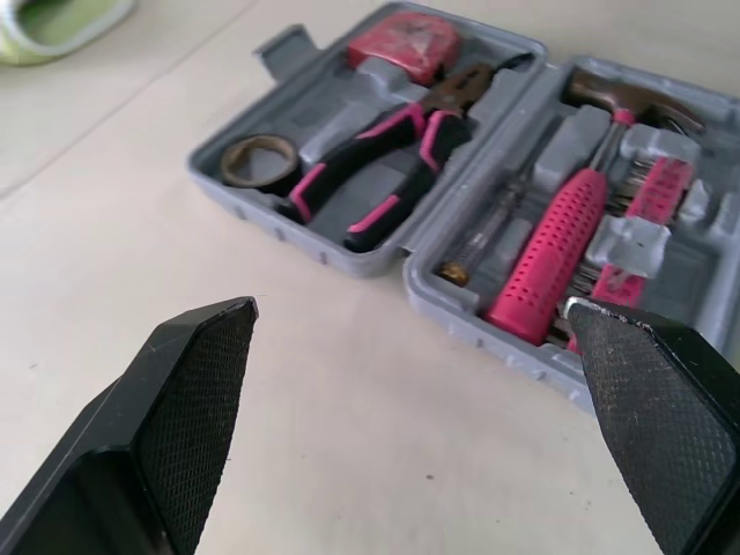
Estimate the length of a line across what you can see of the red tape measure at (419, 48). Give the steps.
Real size ≈ 6.1 cm
Edge pixels: (362, 34), (454, 57)
Size in pixels = √((454 − 362)² + (57 − 34)²) = 95 px
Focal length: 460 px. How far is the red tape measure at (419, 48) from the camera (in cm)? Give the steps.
Distance from the camera = focal length × real size ÷ size in pixels = 460 × 6.1 ÷ 95 = 29.5 cm
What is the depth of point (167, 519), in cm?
6.3
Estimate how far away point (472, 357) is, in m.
0.189
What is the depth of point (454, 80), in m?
0.267
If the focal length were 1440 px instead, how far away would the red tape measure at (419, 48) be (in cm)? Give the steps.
Distance from the camera = focal length × real size ÷ size in pixels = 1440 × 6.1 ÷ 95 = 92.5 cm
